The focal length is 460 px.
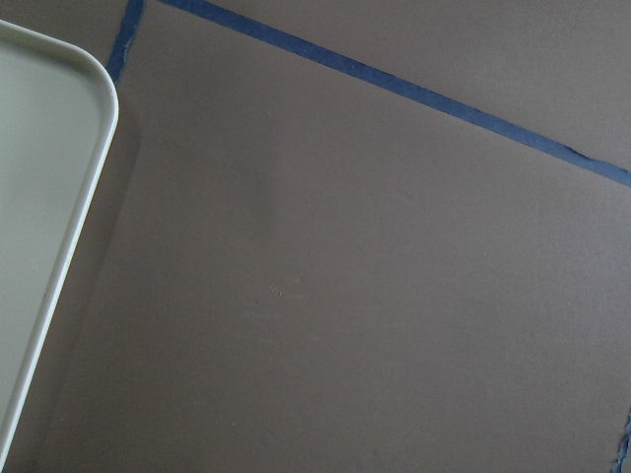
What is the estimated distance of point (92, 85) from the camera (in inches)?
10.11

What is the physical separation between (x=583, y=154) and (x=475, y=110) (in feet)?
0.274

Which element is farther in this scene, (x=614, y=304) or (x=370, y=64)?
(x=614, y=304)

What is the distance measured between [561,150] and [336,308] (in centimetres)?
18.6

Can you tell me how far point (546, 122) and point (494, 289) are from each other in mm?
117

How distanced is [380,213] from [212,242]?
0.346 feet

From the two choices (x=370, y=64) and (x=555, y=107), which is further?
(x=555, y=107)

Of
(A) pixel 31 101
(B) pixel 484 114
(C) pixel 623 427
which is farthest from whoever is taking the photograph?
(C) pixel 623 427

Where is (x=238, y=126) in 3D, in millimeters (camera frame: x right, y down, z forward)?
(-47, -68, 275)

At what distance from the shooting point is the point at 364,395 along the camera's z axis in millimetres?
292

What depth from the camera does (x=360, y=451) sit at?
0.293 meters

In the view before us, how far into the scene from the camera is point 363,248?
290mm

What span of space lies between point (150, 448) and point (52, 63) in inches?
8.99

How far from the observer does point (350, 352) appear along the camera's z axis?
0.290 meters

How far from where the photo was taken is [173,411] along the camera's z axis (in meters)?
0.273

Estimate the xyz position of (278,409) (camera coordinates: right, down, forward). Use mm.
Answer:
(-23, 105, 284)

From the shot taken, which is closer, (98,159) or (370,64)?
(98,159)

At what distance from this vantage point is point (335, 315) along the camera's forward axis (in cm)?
28.8

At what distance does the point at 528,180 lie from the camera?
306mm

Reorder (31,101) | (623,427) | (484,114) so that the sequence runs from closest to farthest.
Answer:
(31,101), (484,114), (623,427)

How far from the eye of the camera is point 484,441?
0.306 m

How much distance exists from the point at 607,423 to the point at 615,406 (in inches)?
0.51

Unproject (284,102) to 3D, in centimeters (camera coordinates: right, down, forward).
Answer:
(-1.9, -8.3, 27.9)
